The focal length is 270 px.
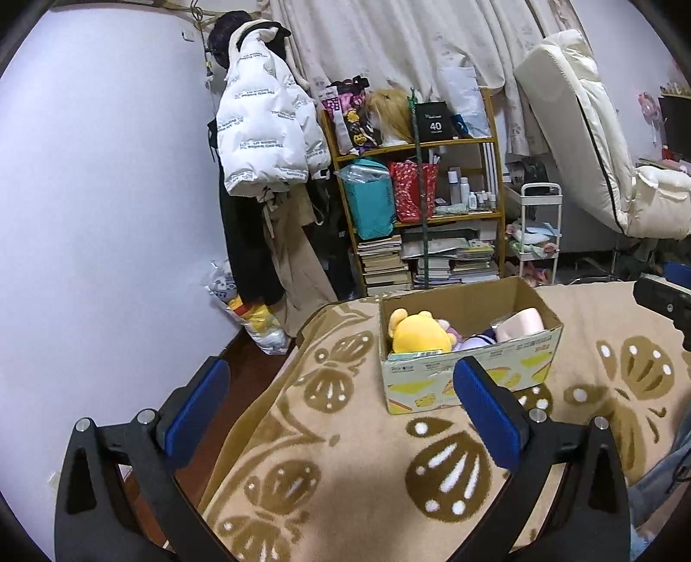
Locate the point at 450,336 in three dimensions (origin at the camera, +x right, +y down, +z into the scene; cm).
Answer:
(15.1, 7.7, 34.5)

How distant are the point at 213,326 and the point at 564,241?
6.364 ft

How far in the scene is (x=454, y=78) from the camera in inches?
30.65

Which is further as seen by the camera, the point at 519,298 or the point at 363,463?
the point at 519,298

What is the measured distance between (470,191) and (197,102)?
1.444 m

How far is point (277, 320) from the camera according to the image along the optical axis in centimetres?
116.5

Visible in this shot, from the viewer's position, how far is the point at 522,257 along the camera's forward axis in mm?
887

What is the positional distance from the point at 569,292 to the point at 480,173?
878 millimetres

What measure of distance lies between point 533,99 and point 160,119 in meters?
1.646

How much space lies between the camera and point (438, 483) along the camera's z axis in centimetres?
23.0

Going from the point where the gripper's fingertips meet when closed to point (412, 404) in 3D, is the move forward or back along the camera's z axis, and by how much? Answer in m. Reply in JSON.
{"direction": "forward", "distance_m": 0.186}

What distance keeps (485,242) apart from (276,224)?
0.935 metres

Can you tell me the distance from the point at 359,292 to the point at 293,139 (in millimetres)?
784

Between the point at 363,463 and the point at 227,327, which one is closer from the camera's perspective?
the point at 363,463

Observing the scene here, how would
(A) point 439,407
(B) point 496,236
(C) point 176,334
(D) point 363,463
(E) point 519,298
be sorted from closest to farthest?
(D) point 363,463, (A) point 439,407, (E) point 519,298, (C) point 176,334, (B) point 496,236

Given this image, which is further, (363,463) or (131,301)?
(131,301)

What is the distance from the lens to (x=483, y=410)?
7.7 cm

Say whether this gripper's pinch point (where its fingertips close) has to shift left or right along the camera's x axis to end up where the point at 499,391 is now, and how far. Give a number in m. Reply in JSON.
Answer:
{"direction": "right", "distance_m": 0.055}

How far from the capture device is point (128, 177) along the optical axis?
27.27 inches

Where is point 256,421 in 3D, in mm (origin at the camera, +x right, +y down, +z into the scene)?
(-150, 245, 405)

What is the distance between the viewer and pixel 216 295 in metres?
1.016

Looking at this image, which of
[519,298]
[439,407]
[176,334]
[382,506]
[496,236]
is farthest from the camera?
[496,236]

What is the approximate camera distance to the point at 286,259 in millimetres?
1120

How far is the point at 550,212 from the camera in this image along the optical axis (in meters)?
0.983

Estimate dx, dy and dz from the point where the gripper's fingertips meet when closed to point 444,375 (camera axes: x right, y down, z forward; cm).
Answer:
(12.2, 7.6, 15.6)

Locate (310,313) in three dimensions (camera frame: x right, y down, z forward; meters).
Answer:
(-0.149, 0.151, 1.246)

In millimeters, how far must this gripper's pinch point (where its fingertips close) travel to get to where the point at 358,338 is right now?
405
